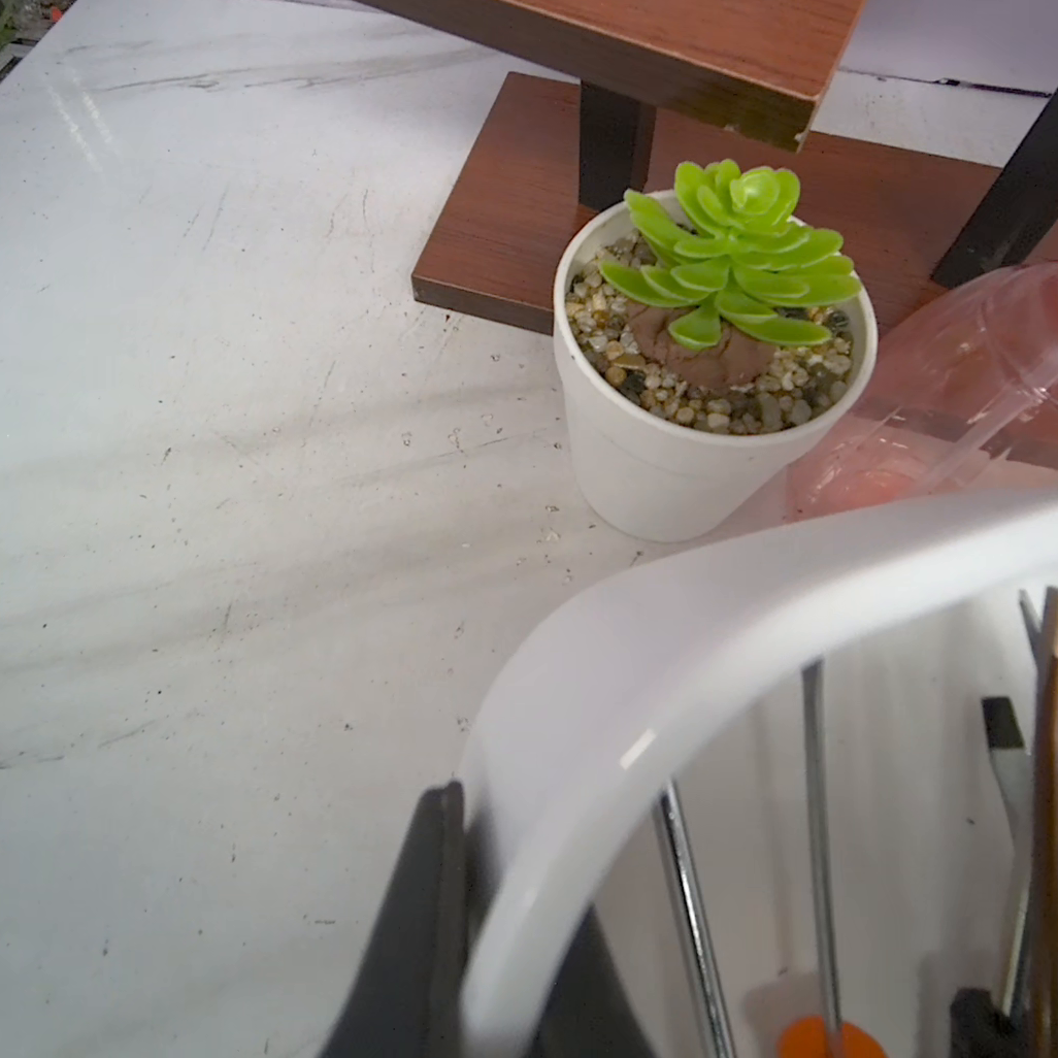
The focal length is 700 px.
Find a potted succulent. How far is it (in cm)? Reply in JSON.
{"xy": [717, 332], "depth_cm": 19.3}
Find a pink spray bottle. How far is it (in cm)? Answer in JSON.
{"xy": [1033, 384], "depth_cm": 17.3}
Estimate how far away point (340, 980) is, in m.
0.197
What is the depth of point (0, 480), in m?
0.278
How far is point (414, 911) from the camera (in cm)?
7.2
